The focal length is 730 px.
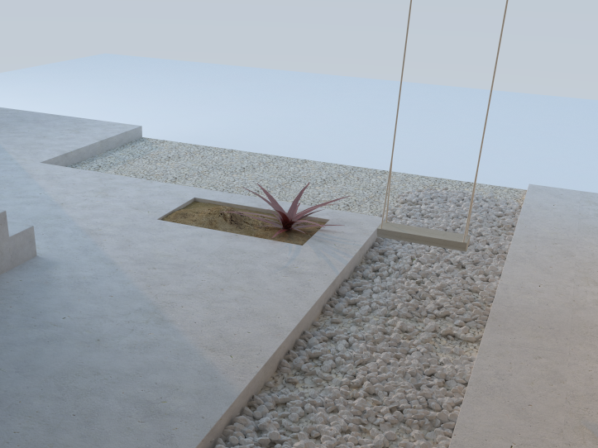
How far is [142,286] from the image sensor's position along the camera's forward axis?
12.5 feet

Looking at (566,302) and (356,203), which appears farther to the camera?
(356,203)

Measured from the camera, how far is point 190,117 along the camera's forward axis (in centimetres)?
1160

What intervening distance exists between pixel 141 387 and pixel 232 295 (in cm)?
98

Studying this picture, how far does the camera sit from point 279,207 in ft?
16.2

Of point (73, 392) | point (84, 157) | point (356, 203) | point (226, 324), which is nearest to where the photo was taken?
point (73, 392)

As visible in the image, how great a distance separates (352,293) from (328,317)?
299 mm

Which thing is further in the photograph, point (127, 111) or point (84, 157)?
point (127, 111)

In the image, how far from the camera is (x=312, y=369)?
3322mm

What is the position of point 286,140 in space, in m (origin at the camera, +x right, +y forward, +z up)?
(-0.18, 10.49, 1.16)

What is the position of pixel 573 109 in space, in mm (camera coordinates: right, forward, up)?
(4883, 13807, 2000)

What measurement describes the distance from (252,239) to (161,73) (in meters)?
11.7

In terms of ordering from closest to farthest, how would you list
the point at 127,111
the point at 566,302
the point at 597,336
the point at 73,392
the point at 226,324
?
the point at 73,392
the point at 226,324
the point at 597,336
the point at 566,302
the point at 127,111

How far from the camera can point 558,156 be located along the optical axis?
10350 mm

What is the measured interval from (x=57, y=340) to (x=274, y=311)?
3.48 ft

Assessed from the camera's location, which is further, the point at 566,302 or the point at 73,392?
the point at 566,302

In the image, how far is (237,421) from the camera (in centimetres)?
281

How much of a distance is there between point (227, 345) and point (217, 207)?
181 centimetres

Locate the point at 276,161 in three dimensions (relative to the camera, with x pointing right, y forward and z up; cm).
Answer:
(-21, 681, 56)

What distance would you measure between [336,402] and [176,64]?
49.0 ft

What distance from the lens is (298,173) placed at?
648cm

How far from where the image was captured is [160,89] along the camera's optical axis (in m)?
13.8

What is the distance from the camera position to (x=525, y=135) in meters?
11.6
